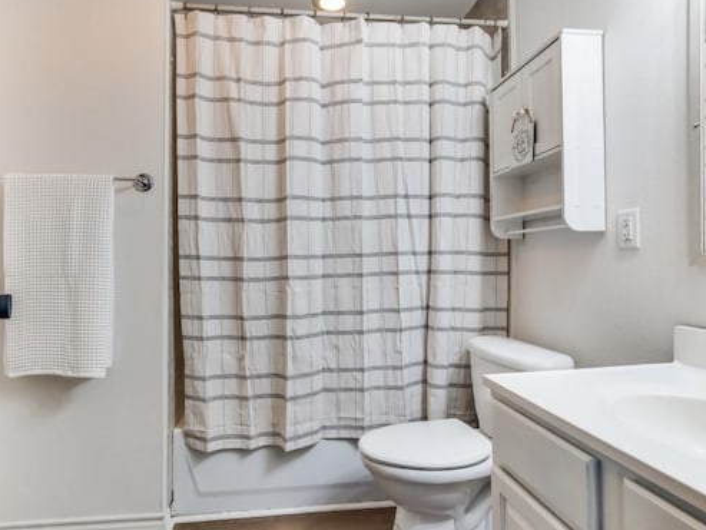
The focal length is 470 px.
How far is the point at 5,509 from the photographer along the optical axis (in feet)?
5.53

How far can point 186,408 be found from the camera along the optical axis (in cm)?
187

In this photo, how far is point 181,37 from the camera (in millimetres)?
1813

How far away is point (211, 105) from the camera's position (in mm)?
1826

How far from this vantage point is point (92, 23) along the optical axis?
5.54ft

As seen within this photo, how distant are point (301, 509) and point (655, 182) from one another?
1.75 meters

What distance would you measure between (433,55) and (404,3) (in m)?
0.60

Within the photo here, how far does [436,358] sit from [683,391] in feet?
3.56

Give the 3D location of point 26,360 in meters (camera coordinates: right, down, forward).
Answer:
(-1.15, 0.33, 1.61)

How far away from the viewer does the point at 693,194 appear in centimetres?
115

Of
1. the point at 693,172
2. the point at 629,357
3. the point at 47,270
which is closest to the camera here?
the point at 693,172

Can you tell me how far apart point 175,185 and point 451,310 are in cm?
125

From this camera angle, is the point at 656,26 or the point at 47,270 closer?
the point at 656,26

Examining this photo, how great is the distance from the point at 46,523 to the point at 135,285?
0.93m

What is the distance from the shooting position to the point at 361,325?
1954 mm

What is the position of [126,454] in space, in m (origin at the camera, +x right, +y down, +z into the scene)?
(-0.85, 0.71, 1.73)

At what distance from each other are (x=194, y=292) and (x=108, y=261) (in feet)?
1.10

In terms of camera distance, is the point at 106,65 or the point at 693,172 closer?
the point at 693,172

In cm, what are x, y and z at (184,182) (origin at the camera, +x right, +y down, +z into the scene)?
(-67, -33, 182)

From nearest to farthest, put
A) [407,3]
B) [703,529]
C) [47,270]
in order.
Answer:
[703,529] → [47,270] → [407,3]

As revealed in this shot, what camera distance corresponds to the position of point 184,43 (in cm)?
181

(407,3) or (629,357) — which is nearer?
(629,357)

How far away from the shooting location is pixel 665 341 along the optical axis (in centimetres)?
125
